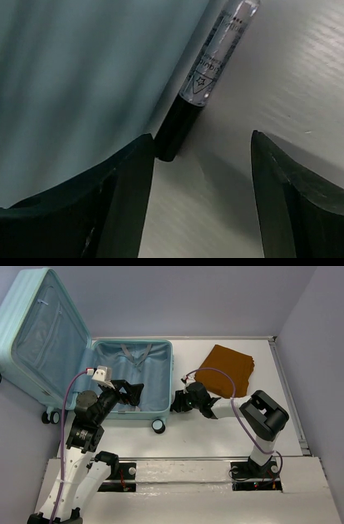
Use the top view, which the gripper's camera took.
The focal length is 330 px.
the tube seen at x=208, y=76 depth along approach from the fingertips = 0.027 m
